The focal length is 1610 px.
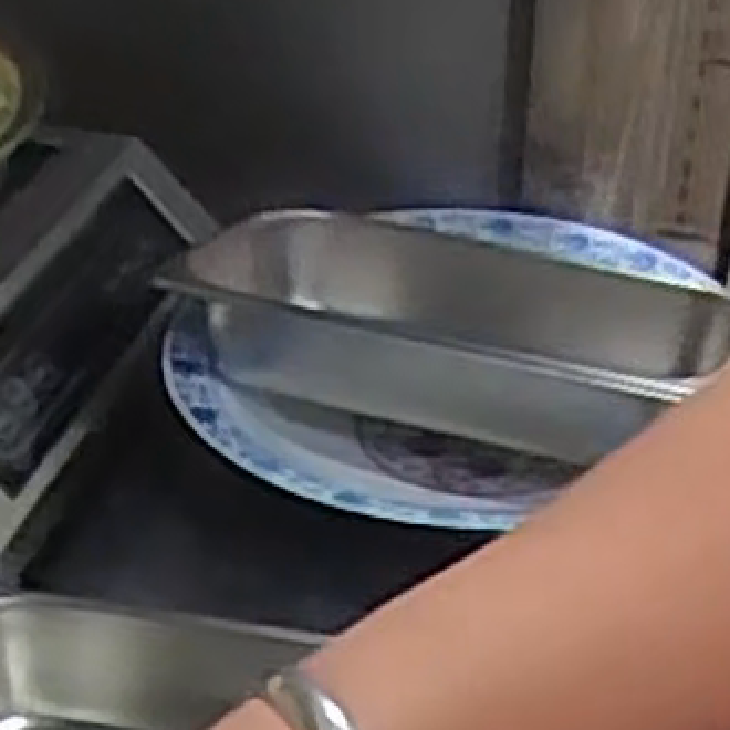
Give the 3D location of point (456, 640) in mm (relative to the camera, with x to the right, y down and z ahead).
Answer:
(17, 52, 302)

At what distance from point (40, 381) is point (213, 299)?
0.104m

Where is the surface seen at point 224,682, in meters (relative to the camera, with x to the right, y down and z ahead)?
(-0.067, 0.150, 0.760)

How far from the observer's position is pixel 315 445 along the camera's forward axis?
0.918 metres

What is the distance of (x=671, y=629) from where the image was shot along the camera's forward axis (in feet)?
1.009

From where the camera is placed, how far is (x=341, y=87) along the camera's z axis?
1.277 metres

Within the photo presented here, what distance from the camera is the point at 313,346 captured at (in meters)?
0.888

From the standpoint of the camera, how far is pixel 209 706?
2.510ft

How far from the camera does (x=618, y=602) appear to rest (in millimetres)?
308

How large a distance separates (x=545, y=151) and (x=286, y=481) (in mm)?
638

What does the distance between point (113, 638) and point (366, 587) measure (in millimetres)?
171

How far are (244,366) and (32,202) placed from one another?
0.211m

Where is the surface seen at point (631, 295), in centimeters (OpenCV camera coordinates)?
(15.7, -4.1, 95.1)

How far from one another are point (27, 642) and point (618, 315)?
397 millimetres

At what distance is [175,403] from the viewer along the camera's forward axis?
90.7 centimetres

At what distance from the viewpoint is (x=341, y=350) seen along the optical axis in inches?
34.58

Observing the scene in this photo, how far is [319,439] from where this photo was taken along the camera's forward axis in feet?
3.021
